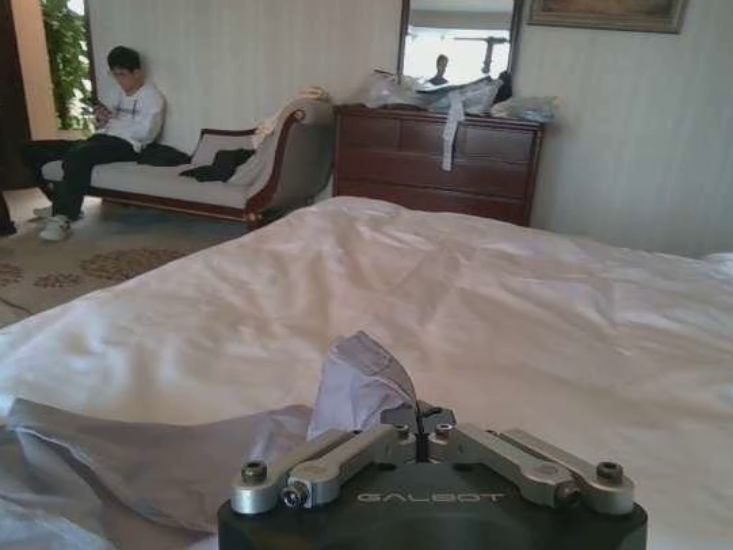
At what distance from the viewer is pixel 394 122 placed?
9.766 feet

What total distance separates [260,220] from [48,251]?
1184mm

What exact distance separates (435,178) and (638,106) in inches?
48.55

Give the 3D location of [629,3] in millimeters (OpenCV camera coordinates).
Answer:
(1424, -1471, 2851)

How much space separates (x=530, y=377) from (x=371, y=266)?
45.7 centimetres

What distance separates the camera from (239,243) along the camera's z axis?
112.7 centimetres

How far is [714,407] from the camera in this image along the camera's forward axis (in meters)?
0.577

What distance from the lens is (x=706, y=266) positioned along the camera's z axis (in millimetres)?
1289

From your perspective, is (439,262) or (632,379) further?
(439,262)

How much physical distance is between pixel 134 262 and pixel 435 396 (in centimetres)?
272.4

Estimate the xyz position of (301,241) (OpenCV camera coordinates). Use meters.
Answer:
(-0.139, -0.071, 1.161)

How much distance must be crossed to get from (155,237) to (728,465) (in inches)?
135.39

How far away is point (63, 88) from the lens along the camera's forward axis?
17.279 feet

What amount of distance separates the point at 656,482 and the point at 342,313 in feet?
1.500

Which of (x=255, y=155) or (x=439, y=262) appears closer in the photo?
(x=439, y=262)

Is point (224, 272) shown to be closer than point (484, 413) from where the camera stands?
No

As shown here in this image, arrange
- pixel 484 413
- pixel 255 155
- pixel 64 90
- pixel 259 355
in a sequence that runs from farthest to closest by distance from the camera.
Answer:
pixel 64 90 → pixel 255 155 → pixel 259 355 → pixel 484 413

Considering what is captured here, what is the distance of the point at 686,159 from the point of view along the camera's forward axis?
9.720 feet

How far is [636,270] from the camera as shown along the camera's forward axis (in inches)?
46.36

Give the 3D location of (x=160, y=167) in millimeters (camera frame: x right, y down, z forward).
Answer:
(-1368, -716, 3607)

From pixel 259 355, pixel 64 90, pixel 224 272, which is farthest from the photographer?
pixel 64 90

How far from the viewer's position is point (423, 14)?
318.1 cm

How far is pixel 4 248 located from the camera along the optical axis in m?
3.029
